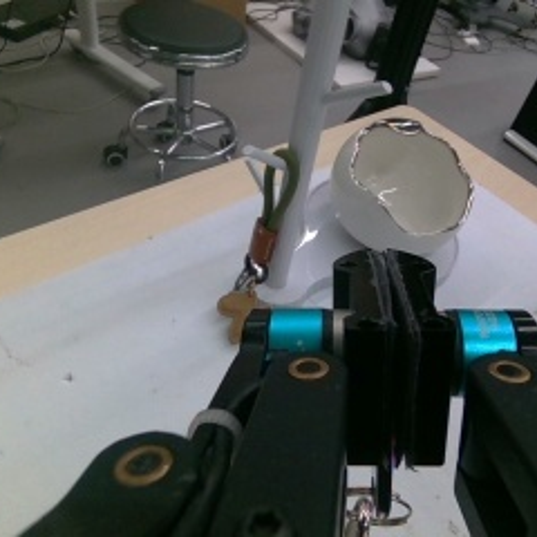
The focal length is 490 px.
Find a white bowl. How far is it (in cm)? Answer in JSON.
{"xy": [401, 182], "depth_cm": 49.9}
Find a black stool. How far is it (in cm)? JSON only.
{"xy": [180, 34], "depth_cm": 116.3}
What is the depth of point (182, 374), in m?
0.36
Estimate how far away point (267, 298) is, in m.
0.41
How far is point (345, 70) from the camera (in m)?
2.19
